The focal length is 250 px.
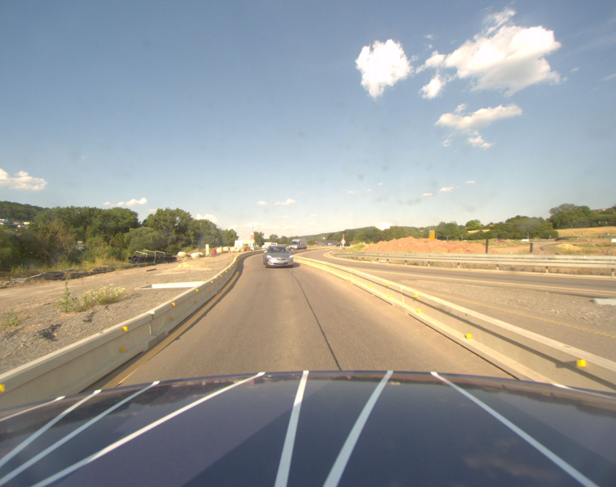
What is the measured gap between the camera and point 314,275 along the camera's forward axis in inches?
500

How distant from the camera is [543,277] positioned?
38.4 ft

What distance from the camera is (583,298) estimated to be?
6891 mm

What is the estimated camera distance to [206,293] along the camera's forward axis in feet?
23.3

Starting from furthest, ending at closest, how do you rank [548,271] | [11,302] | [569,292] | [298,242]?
[298,242] → [548,271] → [11,302] → [569,292]

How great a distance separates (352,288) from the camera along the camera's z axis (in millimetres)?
8751

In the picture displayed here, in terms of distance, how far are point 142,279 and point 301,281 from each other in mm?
9337

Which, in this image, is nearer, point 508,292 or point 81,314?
point 81,314

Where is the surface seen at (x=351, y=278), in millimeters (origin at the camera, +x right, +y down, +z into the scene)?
(1616, 1336, 9409)

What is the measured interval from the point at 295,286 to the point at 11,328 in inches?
299

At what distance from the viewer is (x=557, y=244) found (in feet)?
239

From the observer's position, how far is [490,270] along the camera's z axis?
15.4 metres

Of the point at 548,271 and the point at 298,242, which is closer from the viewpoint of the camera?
the point at 548,271

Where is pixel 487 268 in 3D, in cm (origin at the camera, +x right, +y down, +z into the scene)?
(1208, 165, 1686)

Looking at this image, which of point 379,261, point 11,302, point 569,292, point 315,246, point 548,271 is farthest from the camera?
point 315,246

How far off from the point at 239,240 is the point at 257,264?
2402 inches

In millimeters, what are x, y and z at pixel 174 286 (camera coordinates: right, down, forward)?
(-5425, 1747, 10015)

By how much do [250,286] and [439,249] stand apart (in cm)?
4855

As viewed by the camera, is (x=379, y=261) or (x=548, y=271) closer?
(x=548, y=271)

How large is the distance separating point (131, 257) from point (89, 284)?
42.0 ft

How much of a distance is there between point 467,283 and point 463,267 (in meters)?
9.21

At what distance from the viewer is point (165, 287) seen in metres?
10.6

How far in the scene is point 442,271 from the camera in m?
14.5
